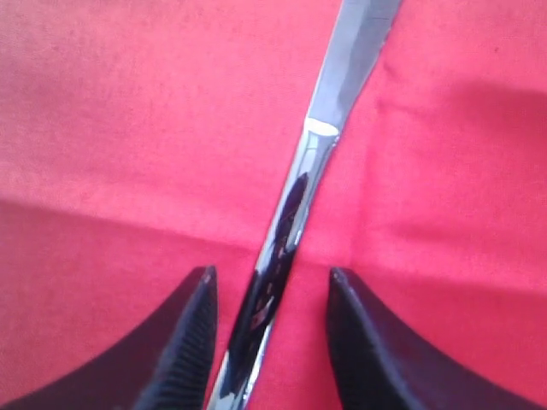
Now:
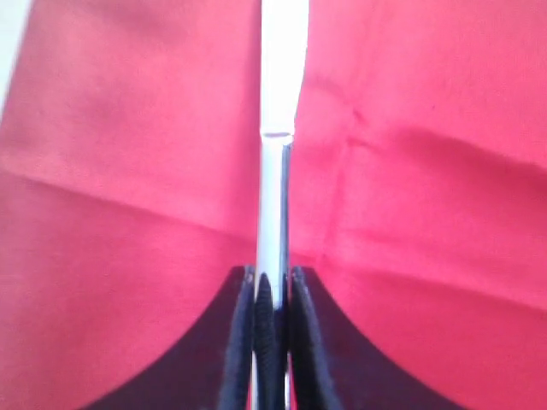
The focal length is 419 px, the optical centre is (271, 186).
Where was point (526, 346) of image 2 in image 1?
out of view
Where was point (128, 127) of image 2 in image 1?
[115, 113]
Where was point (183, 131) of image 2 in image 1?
[189, 114]
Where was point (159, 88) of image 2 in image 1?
[153, 57]
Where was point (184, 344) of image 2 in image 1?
on the gripper
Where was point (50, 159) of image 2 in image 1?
[16, 162]
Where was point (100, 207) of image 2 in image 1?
[85, 224]
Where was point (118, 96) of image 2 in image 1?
[99, 72]
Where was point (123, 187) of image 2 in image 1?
[114, 194]
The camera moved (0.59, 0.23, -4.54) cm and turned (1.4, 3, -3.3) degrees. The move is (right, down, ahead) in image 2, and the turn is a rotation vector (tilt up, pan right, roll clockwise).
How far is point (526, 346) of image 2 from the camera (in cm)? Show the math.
Match in image 1: out of view, so can't triangulate
Depth ≈ 17.7 cm
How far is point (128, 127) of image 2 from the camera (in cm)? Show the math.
Match in image 1: (115, 113)
Lens distortion: small
With the camera's turn undone = (115, 113) rotated by (-1.4, -3, 3.3) degrees = (95, 112)
Parallax in x = 95 − 128 = -33 px
Pixels from centre = 95 − 271 = -176 px
Depth = (focal length × move right − pixels from centre × move ahead) / parallax = (419 × 0.59 − (-176) × (-4.54)) / (-33) = (247.21 − 799.04) / (-33) = -551.83 / (-33) = 16.7 cm
